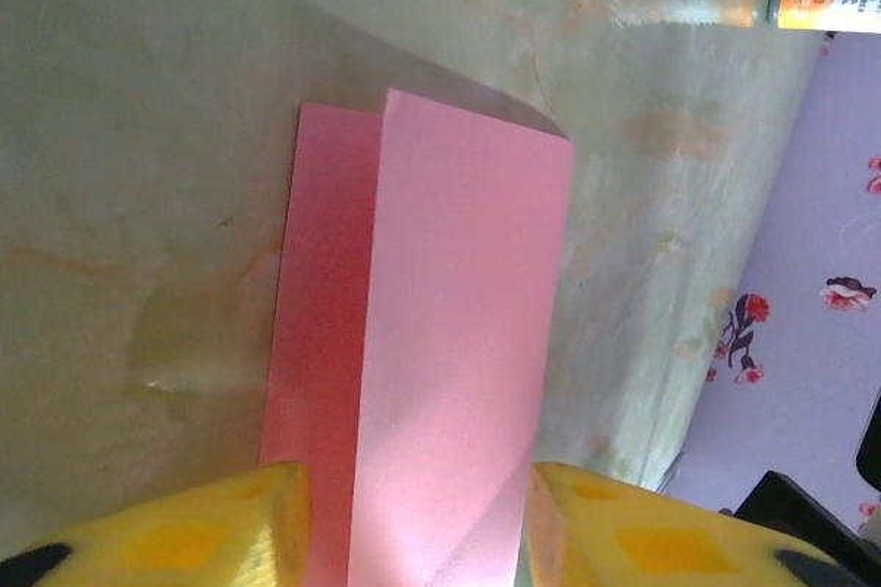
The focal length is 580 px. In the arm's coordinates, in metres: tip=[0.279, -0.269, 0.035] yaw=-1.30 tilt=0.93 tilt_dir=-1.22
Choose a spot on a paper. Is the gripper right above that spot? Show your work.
Paper: pixel (441, 335)
Spot straight below the gripper: (407, 448)
Error right in the image ≈ 0.012 m
Error up in the image ≈ 0.015 m
Image right, in the arm's axes = (cos(yaw), sin(yaw)) = (cos(-1.30), sin(-1.30)) = (0.267, -0.964)
Image up, in the arm's axes = (-sin(yaw), cos(yaw)) = (0.964, 0.267)
Move = error right × image right + error up × image up = 0.012 × (0.267, -0.964) + 0.015 × (0.964, 0.267) = (0.018, -0.008) m
New position = tip + move = (0.279, -0.269) + (0.018, -0.008) = (0.297, -0.277) m
Distance to move = √(0.018² + (-0.008)²) = 0.01970 m
Lined up (within 0.02 m)? 0.01970 < 0.02, so yes
